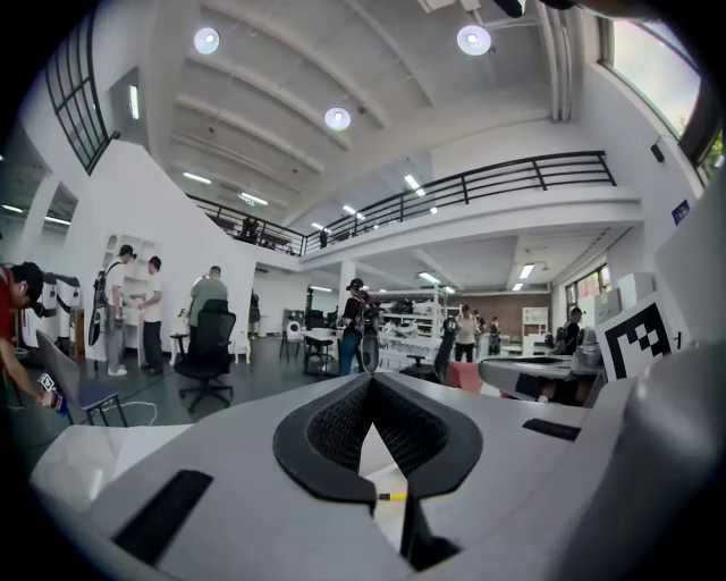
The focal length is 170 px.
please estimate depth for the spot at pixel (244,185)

530.5 cm

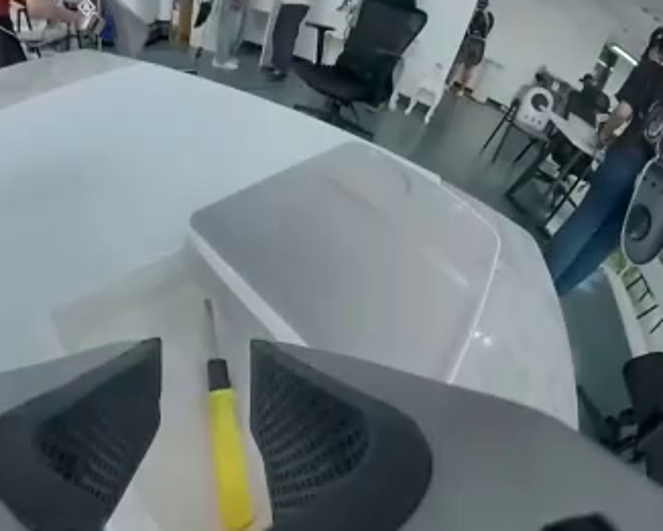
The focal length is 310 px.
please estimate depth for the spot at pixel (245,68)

257.0 cm

